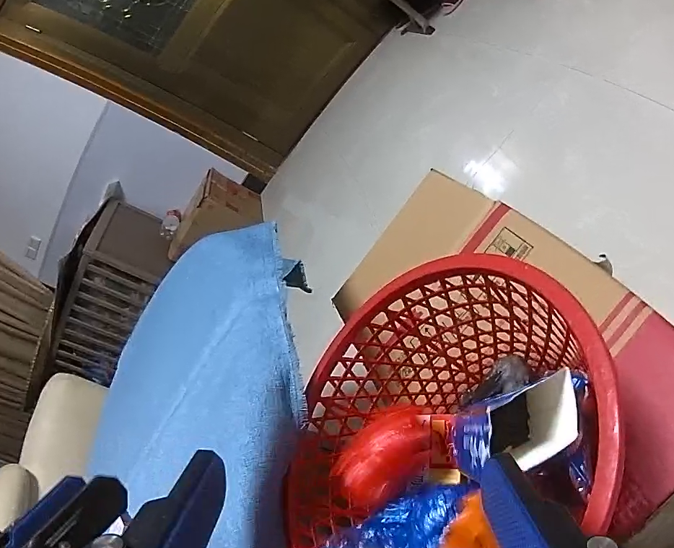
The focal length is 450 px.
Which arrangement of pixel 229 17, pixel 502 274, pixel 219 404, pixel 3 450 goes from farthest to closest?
1. pixel 3 450
2. pixel 229 17
3. pixel 219 404
4. pixel 502 274

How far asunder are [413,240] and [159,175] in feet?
8.177

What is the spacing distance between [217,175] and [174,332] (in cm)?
224.0

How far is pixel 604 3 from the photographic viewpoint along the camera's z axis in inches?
40.98

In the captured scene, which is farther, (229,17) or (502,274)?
(229,17)

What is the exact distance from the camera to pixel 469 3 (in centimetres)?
175.2

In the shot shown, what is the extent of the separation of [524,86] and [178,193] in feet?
7.222

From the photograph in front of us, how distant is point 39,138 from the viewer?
2.265 metres

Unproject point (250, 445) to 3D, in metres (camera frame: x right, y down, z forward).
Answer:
(-0.060, 0.115, 0.281)

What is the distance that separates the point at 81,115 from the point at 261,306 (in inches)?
103.56

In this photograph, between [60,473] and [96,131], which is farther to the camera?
[96,131]

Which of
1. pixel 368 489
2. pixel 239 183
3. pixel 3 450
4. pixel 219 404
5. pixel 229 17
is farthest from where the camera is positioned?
pixel 3 450

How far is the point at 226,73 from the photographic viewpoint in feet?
7.939

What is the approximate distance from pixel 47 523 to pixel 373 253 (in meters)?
0.496

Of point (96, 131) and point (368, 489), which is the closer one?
point (368, 489)

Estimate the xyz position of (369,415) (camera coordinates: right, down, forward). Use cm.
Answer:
(2.5, 11.0, 33.2)

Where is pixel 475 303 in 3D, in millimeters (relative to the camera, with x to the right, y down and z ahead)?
(94, 19, 291)

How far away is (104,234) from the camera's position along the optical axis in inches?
88.65

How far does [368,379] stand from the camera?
338mm

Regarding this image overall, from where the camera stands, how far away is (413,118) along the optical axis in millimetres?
1672

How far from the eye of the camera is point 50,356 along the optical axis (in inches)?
91.45

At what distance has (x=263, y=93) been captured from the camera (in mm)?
2543

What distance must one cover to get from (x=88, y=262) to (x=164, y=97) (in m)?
1.070
